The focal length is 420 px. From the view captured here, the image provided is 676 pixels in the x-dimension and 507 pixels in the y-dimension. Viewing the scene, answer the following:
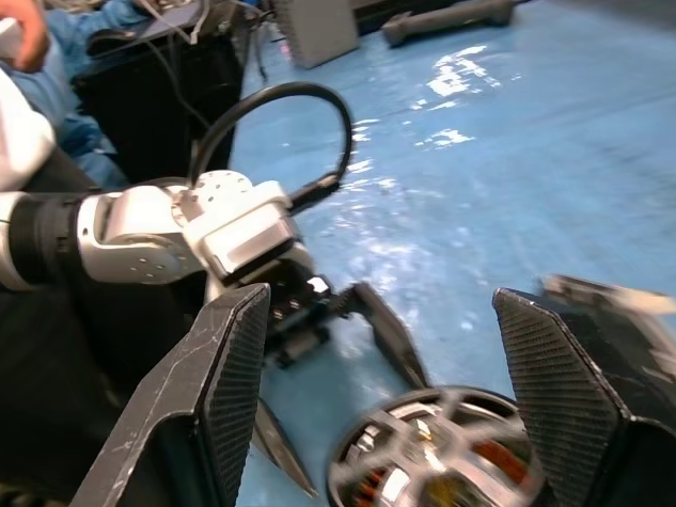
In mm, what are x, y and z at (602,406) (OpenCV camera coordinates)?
(40, 23, 63)

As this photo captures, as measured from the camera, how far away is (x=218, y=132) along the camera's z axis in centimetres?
21.5

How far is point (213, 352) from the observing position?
0.228ft

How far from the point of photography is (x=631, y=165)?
1.128ft

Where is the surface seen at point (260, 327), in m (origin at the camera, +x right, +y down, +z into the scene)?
(-0.017, 0.016, 0.093)

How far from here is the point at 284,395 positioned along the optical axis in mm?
254

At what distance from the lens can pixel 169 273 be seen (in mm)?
277

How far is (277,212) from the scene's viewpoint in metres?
0.193

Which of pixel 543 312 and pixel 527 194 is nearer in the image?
pixel 543 312

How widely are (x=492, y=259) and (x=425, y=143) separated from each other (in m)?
0.191

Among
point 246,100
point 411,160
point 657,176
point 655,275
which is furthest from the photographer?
point 411,160

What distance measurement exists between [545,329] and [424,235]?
25.8cm

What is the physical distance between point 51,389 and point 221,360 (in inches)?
20.90

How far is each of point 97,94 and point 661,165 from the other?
0.955 metres

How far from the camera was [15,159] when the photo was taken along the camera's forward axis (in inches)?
16.45

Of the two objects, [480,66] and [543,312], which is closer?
[543,312]

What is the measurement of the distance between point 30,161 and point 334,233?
341 millimetres

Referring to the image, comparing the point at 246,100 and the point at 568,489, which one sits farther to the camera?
the point at 246,100

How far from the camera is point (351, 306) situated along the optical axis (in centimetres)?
24.4

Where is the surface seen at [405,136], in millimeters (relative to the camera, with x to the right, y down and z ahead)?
(75, -130, 469)

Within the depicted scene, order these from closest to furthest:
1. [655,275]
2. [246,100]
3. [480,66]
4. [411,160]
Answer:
[246,100], [655,275], [411,160], [480,66]

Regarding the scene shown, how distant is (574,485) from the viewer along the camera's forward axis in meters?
0.070

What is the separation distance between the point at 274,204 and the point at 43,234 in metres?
0.172
